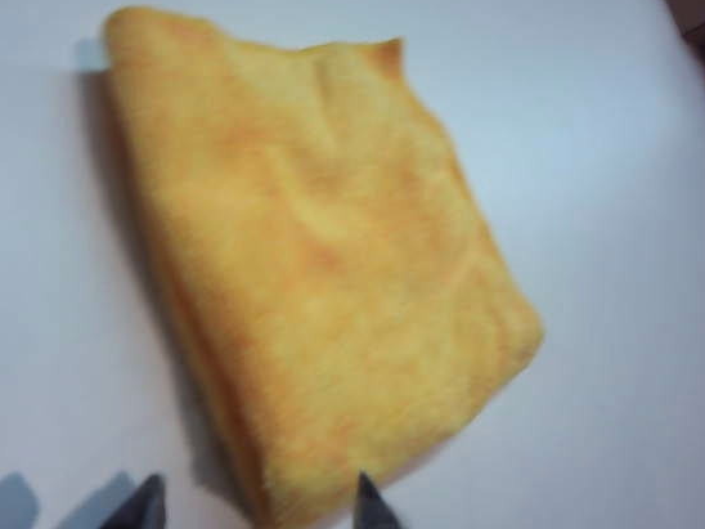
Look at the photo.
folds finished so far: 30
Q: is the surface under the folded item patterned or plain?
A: plain, no clear pattern
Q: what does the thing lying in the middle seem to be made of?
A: it looks like soft, fuzzy fabric.
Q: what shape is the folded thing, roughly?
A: roughly rectangular, with uneven edges
Q: How far is the yellow rag @ (x=313, y=255) in front of your fingers, counting only the gripper's forward direction, in cm? Round it. Digits only.
A: 11
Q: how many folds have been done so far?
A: 30 folds
